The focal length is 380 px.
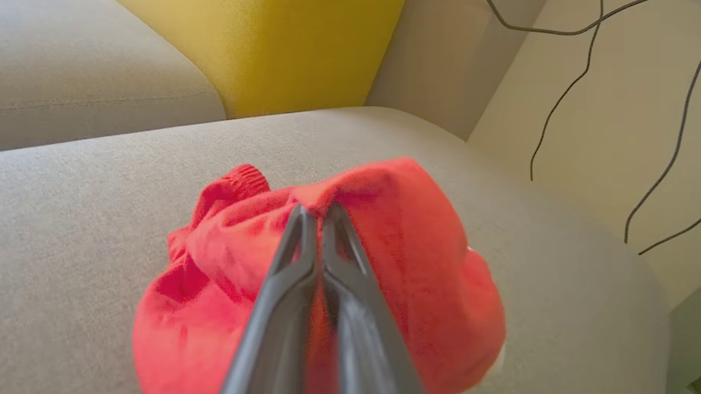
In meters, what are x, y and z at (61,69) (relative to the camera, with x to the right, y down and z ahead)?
(-0.363, -0.161, 0.429)

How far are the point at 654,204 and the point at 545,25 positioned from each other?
414 millimetres

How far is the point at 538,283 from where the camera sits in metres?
0.36

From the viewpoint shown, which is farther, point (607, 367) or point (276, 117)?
point (276, 117)

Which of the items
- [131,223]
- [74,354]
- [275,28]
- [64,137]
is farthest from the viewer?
[275,28]

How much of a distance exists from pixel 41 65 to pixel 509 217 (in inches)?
23.38

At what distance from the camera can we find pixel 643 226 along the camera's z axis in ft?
2.39

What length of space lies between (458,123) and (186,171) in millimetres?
654

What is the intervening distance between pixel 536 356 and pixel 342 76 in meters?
0.57

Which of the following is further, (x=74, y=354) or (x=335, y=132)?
(x=335, y=132)

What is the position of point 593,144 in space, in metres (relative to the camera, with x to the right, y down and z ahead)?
(0.480, -0.105, 0.775)

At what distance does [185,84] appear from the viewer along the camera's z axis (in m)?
0.57

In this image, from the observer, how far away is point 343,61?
0.69 meters

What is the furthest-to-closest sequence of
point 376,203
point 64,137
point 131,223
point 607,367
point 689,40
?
point 689,40
point 64,137
point 607,367
point 131,223
point 376,203

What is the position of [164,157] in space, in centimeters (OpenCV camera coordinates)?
(-16.4, -3.5, 31.6)

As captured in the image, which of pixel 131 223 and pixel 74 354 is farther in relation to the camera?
pixel 131 223

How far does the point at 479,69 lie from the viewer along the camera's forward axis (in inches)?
29.15

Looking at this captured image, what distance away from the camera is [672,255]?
0.71 m

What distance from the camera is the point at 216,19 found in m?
0.61

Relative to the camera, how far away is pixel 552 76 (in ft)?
2.65

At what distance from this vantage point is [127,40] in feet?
1.85

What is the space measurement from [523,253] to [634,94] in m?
0.54

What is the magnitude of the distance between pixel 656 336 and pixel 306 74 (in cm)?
58.3
